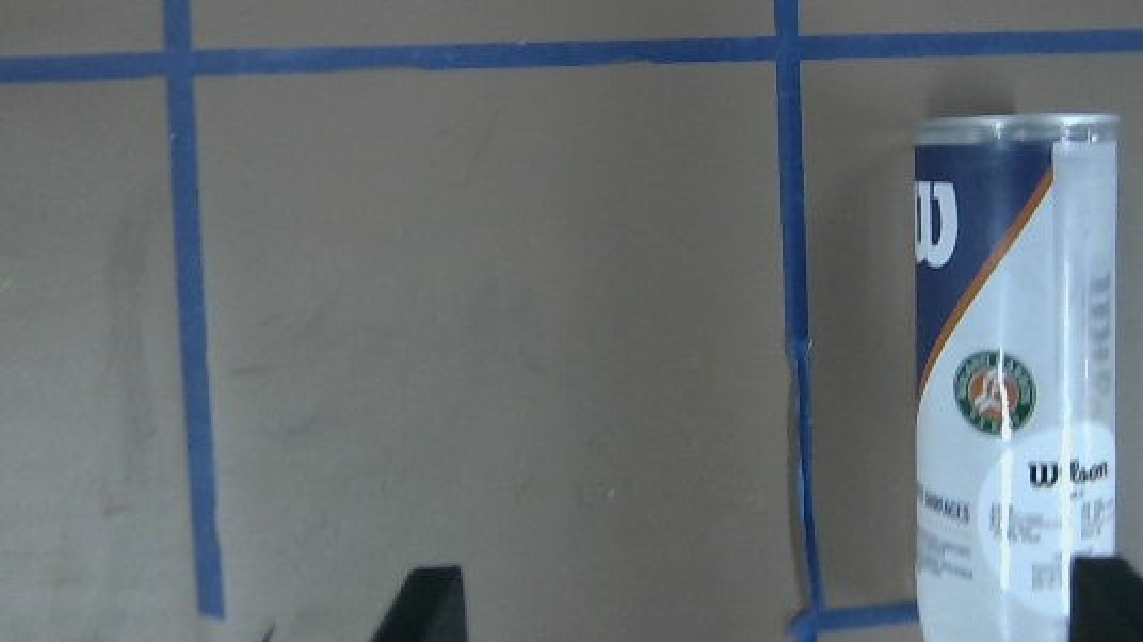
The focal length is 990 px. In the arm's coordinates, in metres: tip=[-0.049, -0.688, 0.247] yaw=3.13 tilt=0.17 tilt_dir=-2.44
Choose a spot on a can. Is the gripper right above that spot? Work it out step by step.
Can: pixel (1016, 193)
Spot straight below the gripper: (645, 375)
Error right in the picture ≈ 0.126 m
Error up in the picture ≈ 0.068 m
Picture right, in the arm's axes = (cos(yaw), sin(yaw)) = (cos(3.13), sin(3.13)) = (-1.000, 0.012)
Picture up, in the arm's axes = (-sin(yaw), cos(yaw)) = (-0.012, -1.000)
Move = error right × picture right + error up × picture up = 0.126 × (-1.000, 0.012) + 0.068 × (-0.012, -1.000) = (-0.127, -0.066) m
Goal = tip + move = (-0.049, -0.688) + (-0.127, -0.066) = (-0.176, -0.754) m
Length of the move = √((-0.127)² + (-0.066)²) = 0.143 m
Lined up (within 0.02 m)? 0.143 ≥ 0.02, so no
